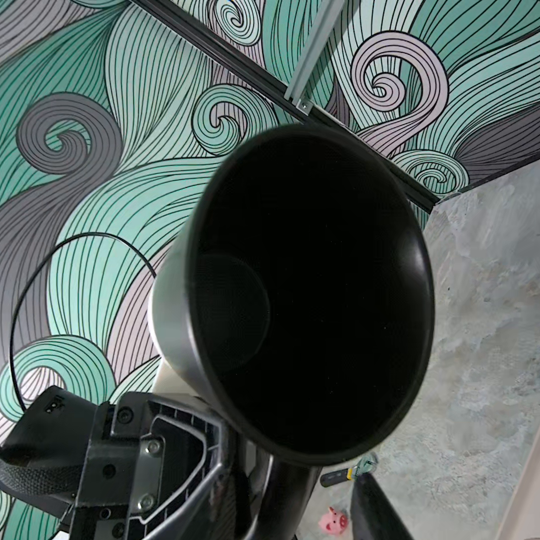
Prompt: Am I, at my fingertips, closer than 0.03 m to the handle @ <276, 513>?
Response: yes

